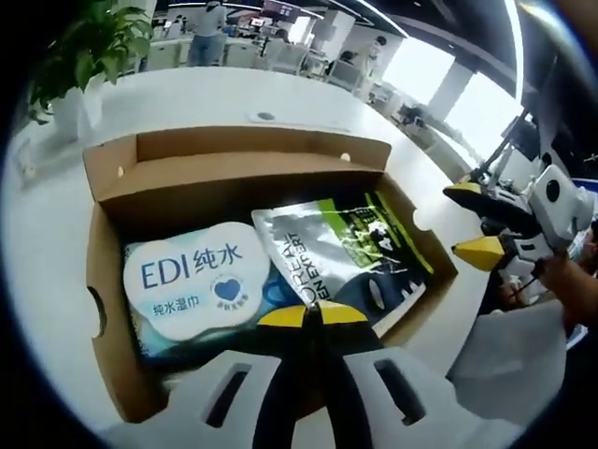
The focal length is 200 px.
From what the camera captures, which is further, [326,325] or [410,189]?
[410,189]

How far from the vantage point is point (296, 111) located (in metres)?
0.48

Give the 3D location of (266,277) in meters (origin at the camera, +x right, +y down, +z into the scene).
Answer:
(-0.027, 0.039, 0.125)

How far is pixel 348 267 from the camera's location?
147 mm

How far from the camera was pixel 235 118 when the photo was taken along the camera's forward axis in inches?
14.32

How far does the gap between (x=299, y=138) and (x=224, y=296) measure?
27.7 cm

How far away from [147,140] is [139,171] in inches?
2.75

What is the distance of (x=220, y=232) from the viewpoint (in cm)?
13.4

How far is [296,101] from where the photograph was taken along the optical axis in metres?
0.54

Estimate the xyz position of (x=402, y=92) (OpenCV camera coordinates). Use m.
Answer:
(2.450, -3.235, 3.953)

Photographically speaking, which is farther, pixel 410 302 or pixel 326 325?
pixel 410 302

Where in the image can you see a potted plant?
(87, 54)

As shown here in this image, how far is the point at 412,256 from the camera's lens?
0.18 meters

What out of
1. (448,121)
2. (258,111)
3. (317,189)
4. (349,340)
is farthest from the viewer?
(448,121)

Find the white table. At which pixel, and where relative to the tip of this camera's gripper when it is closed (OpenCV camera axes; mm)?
(216,98), offset (-230, -353, 278)

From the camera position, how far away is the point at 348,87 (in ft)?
8.11

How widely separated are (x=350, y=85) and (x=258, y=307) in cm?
315.5

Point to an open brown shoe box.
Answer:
(245, 147)

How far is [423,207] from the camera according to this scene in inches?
15.96

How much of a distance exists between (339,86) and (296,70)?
0.69 meters
